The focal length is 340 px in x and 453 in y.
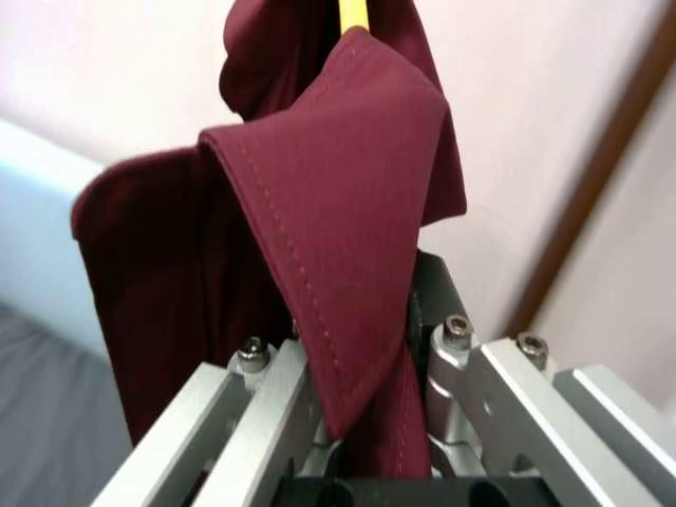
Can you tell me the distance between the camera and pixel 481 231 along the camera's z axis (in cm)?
37.1

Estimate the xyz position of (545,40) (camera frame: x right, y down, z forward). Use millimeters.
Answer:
(189, -144, 304)

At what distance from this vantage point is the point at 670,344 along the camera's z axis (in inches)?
15.09

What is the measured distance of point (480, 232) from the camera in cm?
37.2

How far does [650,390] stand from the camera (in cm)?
40.5

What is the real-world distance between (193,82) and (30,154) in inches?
12.27

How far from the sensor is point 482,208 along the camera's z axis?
363mm

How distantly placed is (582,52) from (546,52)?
2.8cm

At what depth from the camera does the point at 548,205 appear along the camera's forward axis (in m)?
0.345

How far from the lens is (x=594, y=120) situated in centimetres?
31.2

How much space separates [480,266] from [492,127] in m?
0.115

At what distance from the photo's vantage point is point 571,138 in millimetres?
320

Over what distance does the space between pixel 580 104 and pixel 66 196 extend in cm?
66.9

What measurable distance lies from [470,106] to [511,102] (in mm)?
37

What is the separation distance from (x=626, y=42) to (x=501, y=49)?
98 millimetres

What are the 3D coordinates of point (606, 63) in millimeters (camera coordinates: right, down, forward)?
(238, -125, 297)

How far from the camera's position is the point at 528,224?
354 mm

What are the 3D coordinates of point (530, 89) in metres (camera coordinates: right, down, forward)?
(0.183, -0.116, 0.318)
